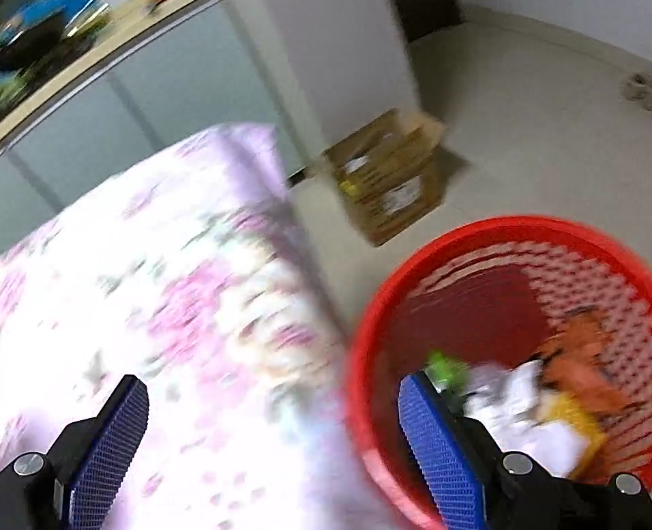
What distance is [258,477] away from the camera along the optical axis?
18.9 cm

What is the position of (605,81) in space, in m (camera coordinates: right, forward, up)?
(1.183, 1.329, 0.750)

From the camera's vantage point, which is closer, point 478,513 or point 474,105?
point 478,513

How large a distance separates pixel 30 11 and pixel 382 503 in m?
1.780

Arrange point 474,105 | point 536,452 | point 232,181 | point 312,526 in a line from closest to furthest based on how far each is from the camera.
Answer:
1. point 312,526
2. point 536,452
3. point 232,181
4. point 474,105

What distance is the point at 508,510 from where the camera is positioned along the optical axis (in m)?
0.066

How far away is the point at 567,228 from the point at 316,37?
0.867 m

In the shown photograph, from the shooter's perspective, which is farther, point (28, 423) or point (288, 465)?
point (28, 423)

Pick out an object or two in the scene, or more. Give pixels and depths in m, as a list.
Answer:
- red basket [515, 230]: 0.262 m

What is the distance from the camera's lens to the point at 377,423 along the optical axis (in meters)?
0.219

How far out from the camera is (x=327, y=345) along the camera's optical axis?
0.828 ft

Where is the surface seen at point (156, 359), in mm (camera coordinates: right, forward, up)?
(-114, 263, -64)

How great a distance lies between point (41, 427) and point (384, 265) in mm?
971

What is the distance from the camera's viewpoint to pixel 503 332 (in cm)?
32.7

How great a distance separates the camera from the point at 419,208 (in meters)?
1.175

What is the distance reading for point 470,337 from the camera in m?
0.330

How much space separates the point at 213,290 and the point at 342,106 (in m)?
0.901

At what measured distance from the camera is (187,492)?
19.6 centimetres
